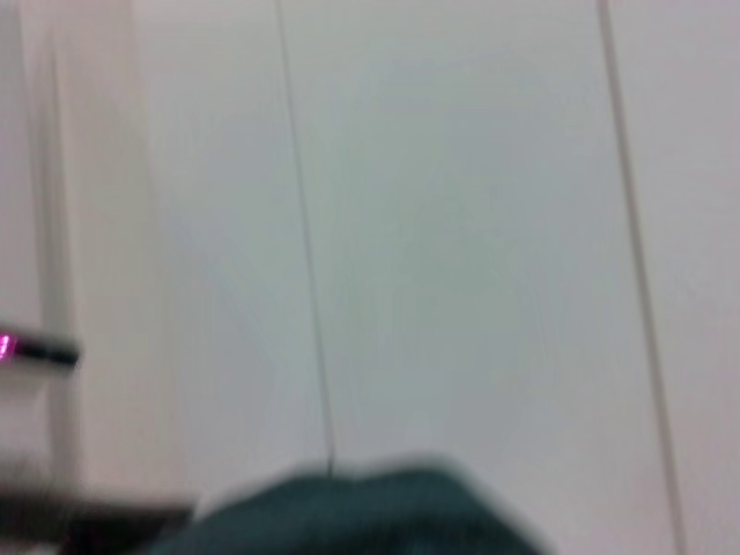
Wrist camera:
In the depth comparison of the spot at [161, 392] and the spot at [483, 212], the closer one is the spot at [483, 212].
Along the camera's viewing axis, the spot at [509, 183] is 58.1 centimeters out.
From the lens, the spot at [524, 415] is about 57.9 centimeters away.
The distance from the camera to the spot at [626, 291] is 51.3 centimeters.
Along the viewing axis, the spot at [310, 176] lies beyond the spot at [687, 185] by 29.0 centimeters.
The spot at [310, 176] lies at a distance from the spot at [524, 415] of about 35.3 centimeters.
